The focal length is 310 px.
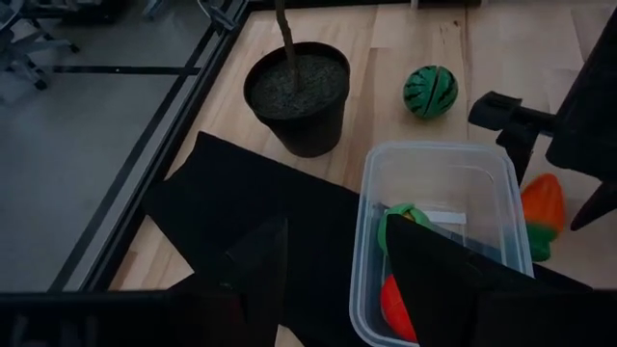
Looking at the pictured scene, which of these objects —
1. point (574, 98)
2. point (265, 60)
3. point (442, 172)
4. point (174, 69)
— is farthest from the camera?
point (174, 69)

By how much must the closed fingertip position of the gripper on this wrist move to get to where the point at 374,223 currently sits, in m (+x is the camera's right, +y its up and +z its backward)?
(0.050, -0.025, -0.184)

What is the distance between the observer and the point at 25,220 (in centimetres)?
162.6

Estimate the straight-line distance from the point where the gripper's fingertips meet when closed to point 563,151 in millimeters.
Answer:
206

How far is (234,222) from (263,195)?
0.157 feet

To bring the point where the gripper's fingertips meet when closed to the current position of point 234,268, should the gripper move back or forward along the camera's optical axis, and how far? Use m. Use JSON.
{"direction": "back", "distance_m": 0.043}

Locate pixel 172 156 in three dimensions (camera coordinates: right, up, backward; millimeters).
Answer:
(-202, 29, -453)

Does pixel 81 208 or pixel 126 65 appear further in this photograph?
pixel 126 65

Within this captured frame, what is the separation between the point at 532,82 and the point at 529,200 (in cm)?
21.1

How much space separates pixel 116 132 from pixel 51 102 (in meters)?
0.732

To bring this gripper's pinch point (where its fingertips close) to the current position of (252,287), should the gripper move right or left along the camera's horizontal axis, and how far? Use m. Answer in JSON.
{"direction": "left", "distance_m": 0.022}

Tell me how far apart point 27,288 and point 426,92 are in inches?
73.55

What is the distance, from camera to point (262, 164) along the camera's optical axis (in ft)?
1.353

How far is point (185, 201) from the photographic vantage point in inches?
15.89

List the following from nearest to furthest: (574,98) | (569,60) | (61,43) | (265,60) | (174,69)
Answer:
1. (574,98)
2. (265,60)
3. (569,60)
4. (174,69)
5. (61,43)

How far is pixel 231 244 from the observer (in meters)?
0.365

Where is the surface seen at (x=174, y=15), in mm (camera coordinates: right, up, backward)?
(-1083, 1283, -2470)

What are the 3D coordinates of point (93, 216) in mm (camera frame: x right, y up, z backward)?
(-1092, -201, -1558)

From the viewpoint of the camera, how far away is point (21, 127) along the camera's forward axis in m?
2.054

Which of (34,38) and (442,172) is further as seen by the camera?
(34,38)

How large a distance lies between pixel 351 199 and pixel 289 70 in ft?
0.571

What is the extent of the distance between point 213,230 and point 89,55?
2751mm

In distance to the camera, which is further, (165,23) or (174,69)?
(165,23)

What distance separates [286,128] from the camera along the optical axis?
34.3cm

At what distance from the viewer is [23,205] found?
5.519 ft

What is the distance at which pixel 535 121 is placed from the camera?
0.275 metres

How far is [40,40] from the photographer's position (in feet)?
8.102
